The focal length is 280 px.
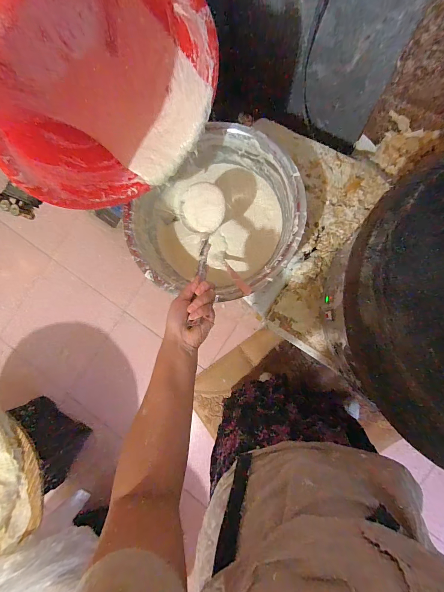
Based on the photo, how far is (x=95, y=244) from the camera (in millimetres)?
1212

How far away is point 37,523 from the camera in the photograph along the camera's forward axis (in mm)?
830

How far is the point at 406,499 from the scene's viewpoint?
435mm

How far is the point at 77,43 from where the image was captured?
549 millimetres

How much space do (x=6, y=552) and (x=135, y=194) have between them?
3.401 feet

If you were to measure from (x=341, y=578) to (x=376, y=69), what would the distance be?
875mm

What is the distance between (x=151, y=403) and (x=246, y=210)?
510mm

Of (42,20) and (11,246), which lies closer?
(42,20)

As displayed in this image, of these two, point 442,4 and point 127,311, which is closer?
point 442,4

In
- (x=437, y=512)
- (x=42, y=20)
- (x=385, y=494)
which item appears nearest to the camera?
(x=385, y=494)

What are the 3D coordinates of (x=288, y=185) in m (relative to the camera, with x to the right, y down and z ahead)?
(0.149, -0.248, 0.633)

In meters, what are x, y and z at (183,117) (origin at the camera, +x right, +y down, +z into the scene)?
(-0.073, -0.337, 0.533)

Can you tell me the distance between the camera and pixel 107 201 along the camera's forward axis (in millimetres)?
536

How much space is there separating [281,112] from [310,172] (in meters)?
0.301

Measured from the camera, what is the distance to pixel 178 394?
41.6cm

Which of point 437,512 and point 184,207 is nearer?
point 184,207

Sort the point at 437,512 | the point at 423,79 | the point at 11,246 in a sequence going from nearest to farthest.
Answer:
1. the point at 423,79
2. the point at 437,512
3. the point at 11,246

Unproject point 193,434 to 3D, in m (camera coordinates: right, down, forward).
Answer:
(-0.117, 0.571, 1.172)

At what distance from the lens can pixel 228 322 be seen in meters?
1.221

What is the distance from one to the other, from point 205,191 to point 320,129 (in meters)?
0.520

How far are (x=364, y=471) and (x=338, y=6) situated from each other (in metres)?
0.891

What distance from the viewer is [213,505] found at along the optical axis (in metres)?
0.505

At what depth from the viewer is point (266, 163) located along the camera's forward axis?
66.7cm
